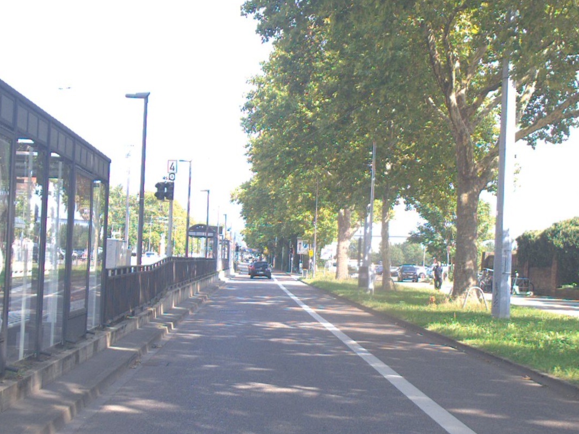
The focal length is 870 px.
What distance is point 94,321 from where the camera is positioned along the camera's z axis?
13.0 metres

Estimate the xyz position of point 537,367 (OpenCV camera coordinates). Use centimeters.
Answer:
(334, 194, 1174)

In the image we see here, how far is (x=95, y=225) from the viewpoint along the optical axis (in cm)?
1267

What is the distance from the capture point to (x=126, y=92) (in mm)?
19570

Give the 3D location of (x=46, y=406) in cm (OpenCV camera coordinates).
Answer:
(-216, 161, 765)

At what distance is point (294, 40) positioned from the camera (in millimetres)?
13488

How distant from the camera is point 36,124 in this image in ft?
29.3

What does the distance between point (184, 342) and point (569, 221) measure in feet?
111

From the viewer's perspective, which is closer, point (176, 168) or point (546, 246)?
point (176, 168)

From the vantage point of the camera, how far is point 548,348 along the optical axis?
44.0 feet

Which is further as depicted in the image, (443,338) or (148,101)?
(148,101)

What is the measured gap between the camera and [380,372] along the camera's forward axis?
11.5 meters

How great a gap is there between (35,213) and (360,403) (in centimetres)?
388

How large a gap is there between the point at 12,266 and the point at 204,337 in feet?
27.5

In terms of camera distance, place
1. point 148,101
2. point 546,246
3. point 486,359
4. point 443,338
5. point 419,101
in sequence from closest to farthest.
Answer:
1. point 486,359
2. point 443,338
3. point 148,101
4. point 419,101
5. point 546,246

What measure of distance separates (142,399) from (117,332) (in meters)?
5.21

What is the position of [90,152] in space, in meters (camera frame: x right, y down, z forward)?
(-2.73, -0.84, 11.94)

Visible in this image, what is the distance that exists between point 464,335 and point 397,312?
23.1 feet

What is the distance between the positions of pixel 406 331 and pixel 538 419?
33.1ft

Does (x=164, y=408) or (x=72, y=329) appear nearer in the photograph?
(x=164, y=408)

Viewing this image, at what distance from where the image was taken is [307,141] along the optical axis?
157 feet

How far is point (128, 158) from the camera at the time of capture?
53.4 feet

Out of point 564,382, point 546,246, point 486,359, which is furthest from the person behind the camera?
point 546,246
